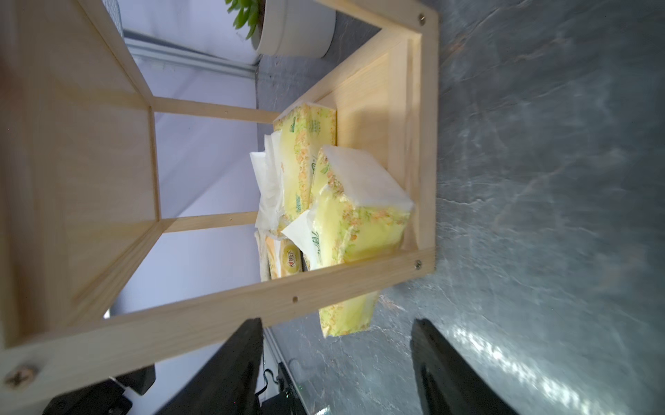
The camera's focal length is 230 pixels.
**Let me know the depth of the surface at [353, 189]. I need it in inches. Round it.**
around 6 inches

**I'm wondering how far the surface at [336, 350] is from the surface at [62, 340]. I need it in inches. Round it.**
around 12 inches

**farther from camera: the surface at [132, 18] or the surface at [601, 225]?**
the surface at [132, 18]

**Estimate the camera's range to the surface at [336, 350]. I need it in inches. Round it.**
around 13 inches

**How do the surface at [62, 340] and the surface at [346, 356] compare, which is closer to the camera?**
the surface at [62, 340]

